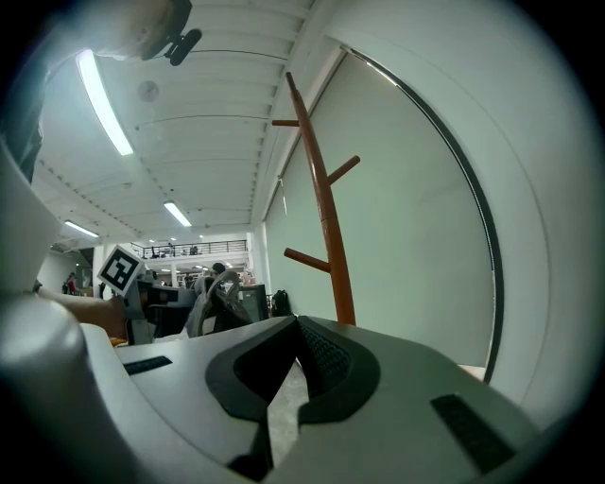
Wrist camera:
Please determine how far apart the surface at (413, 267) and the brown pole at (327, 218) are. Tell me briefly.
Straight line: 0.56 meters.

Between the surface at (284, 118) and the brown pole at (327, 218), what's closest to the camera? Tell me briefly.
The brown pole at (327, 218), I think.

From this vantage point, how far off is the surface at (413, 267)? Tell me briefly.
About 0.55 meters from the camera.

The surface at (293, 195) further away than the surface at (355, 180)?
Yes.

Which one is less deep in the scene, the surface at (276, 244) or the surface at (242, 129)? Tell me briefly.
The surface at (242, 129), I think.

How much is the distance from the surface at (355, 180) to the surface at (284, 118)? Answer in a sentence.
The distance is about 1.15 meters.

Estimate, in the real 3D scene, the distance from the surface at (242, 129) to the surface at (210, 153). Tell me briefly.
Looks like 0.60 meters.

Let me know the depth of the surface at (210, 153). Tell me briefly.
Close to 1.56 meters.

